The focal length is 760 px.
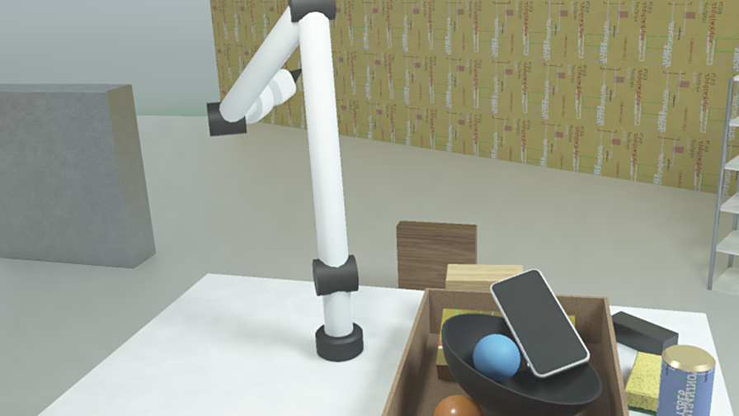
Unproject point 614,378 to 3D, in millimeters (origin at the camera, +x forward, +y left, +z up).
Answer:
(900, -291, -202)

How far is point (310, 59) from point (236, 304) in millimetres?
477

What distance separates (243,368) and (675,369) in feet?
1.90

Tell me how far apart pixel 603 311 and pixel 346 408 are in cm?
39.1

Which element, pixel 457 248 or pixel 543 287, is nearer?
pixel 543 287

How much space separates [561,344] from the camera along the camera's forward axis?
93.8 centimetres

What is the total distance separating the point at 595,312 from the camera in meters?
1.08

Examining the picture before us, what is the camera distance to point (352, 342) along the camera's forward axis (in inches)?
42.34

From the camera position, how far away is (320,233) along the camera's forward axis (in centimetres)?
104.9

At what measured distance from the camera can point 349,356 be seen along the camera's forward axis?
107.8 cm

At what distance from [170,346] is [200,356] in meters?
0.07

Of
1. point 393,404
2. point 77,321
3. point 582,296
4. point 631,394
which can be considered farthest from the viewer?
point 77,321

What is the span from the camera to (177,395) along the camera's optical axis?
1018 millimetres

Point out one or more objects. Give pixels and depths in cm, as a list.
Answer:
- phone (538, 323): 96.2 cm
- bowl (523, 381): 95.4 cm
- block (642, 334): 105.9 cm
- ball (496, 357): 90.4 cm

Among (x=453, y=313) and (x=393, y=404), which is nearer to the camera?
(x=393, y=404)

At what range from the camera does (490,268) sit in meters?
1.16

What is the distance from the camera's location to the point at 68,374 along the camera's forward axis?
232.1 centimetres

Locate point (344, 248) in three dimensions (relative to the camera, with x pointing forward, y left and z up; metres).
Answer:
(1.055, 0.035, -0.056)
